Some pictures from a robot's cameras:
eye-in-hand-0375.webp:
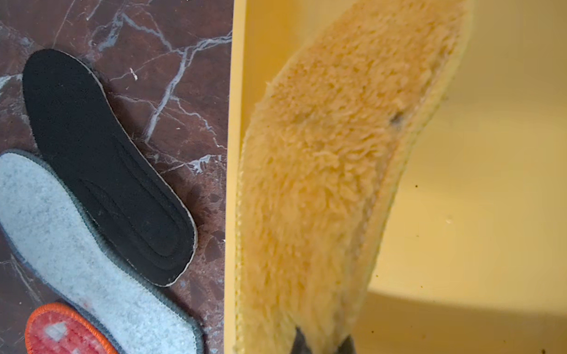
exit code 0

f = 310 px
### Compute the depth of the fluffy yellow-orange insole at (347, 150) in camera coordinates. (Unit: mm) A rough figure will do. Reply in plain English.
The camera is 88 mm from the fluffy yellow-orange insole at (347, 150).

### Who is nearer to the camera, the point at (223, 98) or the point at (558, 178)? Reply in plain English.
I'd say the point at (558, 178).

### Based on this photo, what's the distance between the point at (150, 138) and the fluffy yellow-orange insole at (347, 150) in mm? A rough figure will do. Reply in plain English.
I'd say 232 mm.

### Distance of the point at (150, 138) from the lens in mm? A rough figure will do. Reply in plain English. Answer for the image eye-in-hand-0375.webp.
It's about 279 mm away.

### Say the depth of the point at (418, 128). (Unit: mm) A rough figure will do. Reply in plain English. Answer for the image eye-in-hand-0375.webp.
It's roughly 84 mm from the lens.

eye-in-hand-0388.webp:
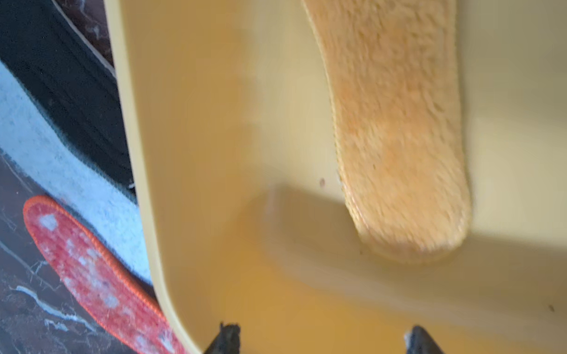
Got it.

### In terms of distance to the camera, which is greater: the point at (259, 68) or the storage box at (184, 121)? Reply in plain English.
the point at (259, 68)

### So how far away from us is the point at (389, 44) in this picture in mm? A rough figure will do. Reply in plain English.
121 mm, roughly.

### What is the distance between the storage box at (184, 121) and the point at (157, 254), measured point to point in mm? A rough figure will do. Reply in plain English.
The distance is about 51 mm.

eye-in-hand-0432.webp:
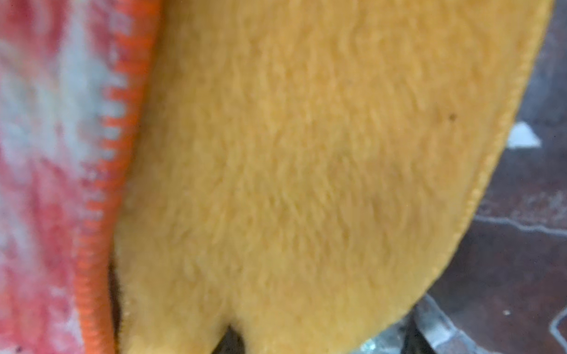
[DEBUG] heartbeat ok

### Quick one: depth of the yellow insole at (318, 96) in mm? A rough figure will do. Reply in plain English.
It's roughly 58 mm from the lens.

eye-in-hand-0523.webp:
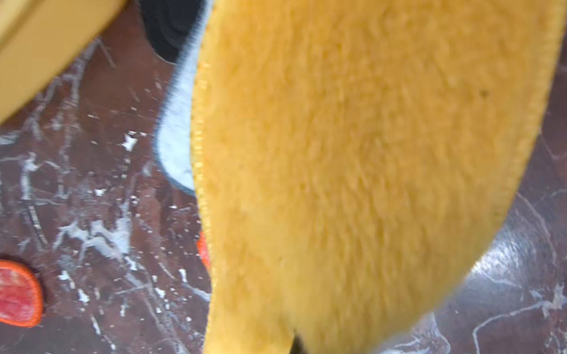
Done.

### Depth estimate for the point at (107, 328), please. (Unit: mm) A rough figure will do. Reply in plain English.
It's 294 mm away.

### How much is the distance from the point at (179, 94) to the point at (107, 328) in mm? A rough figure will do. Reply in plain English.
About 211 mm.

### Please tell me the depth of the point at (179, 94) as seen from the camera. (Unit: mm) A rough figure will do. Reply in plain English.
Looks like 197 mm.

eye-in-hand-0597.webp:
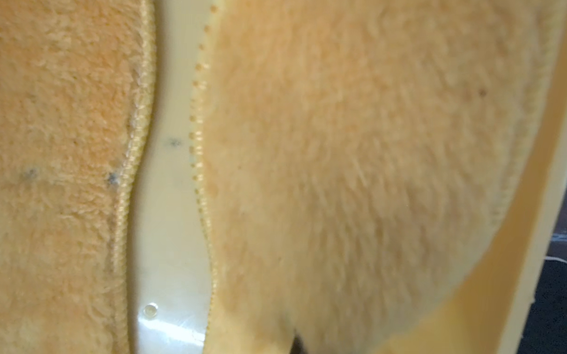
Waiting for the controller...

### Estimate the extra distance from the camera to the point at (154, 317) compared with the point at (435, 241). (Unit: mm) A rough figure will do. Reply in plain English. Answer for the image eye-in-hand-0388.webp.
125 mm farther.

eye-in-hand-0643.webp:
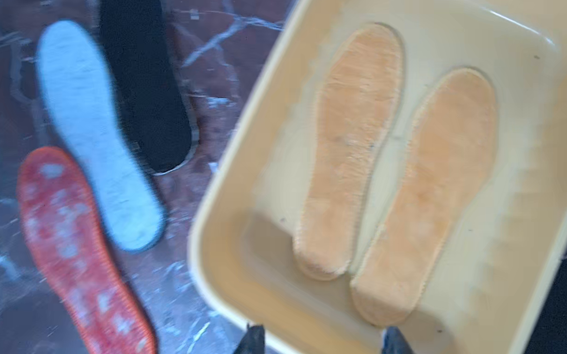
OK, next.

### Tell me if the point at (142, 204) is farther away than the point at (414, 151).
Yes

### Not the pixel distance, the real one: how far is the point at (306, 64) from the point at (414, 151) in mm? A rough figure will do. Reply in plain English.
Close to 129 mm.

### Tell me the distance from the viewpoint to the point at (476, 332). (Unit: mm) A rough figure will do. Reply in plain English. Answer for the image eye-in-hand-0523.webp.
That's 179 mm.

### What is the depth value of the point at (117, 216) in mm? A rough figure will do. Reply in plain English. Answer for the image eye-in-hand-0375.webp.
It's roughly 276 mm from the lens.

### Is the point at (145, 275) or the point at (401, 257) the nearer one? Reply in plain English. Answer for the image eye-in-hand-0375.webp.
The point at (401, 257), I think.

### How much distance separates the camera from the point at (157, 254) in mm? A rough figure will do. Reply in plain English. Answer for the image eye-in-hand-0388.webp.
135 mm.

